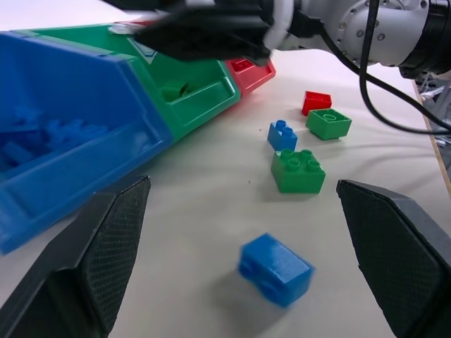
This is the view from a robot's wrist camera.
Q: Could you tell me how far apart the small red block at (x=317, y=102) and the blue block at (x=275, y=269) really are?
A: 251 millimetres
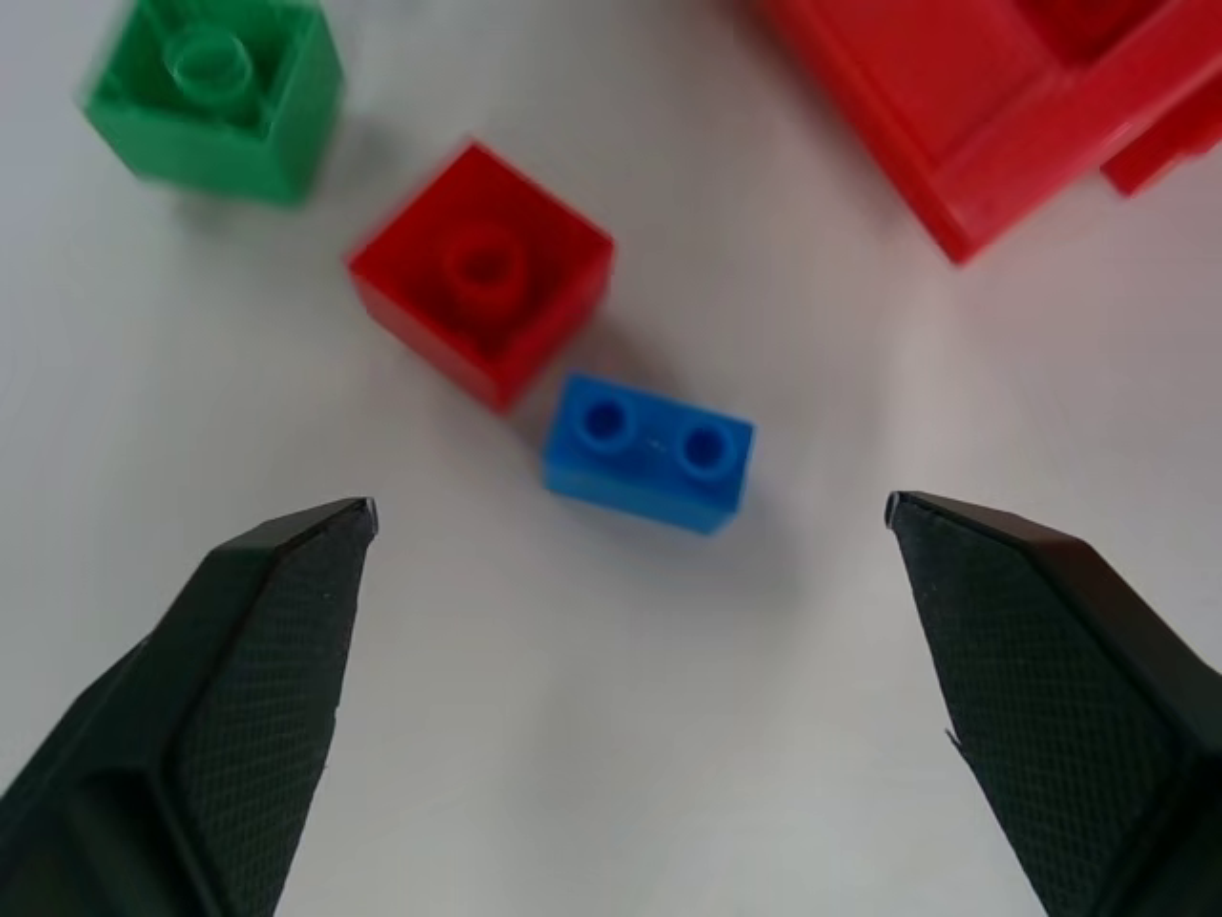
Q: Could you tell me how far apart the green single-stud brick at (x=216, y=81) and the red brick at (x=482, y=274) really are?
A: 59 millimetres
